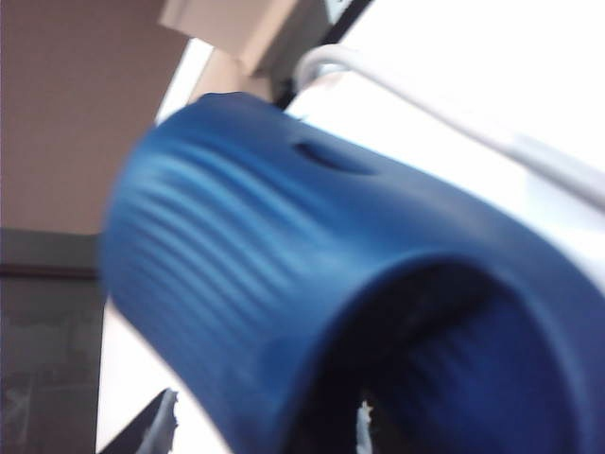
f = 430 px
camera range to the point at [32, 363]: 2406 millimeters
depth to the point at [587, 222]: 98 millimeters
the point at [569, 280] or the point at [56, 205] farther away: the point at [56, 205]
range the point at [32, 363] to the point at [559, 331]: 2906 millimeters
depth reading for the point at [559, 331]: 92 millimeters
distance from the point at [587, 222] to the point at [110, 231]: 139 millimeters
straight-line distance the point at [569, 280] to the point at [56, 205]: 578 millimeters
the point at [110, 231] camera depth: 146 millimeters
